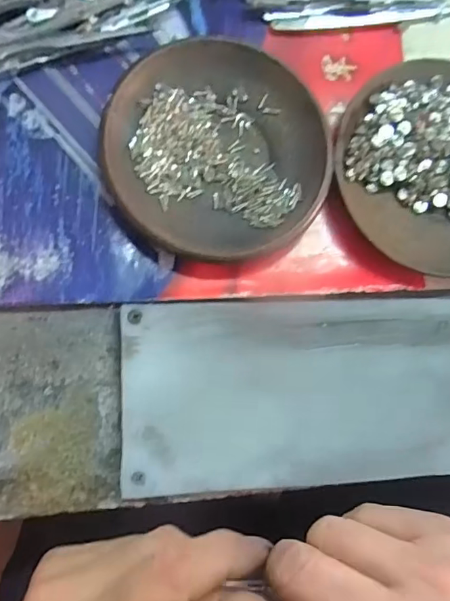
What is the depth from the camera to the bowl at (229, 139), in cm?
25.7
